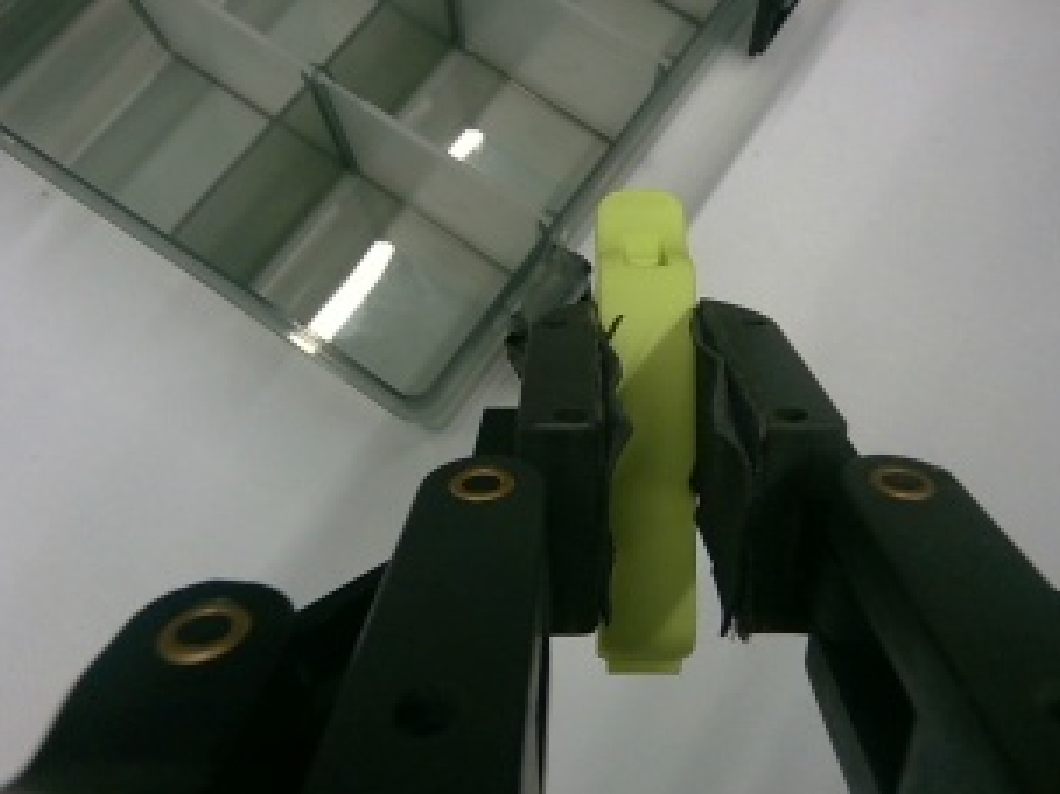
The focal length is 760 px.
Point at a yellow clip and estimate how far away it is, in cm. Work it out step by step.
Pixel: (641, 285)
Opposite edges: (645, 194), (645, 669)
Apparent size = 669 − 194 = 475 px
True size ≈ 6.1 cm
Distance from the camera = focal length × true size / apparent size = 760 × 6.1 / 475 = 9.8 cm
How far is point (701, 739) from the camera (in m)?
0.180
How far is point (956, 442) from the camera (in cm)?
20.3
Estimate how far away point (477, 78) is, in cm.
21.6
